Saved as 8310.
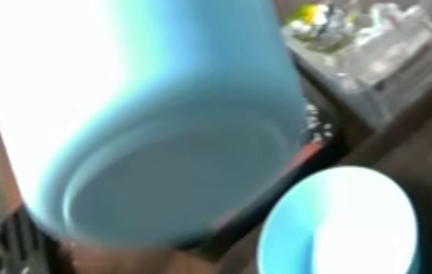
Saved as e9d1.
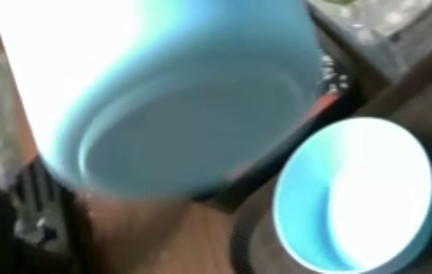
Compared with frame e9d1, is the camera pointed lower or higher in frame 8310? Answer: higher
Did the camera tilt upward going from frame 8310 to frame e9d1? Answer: no
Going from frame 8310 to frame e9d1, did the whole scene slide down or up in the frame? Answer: up
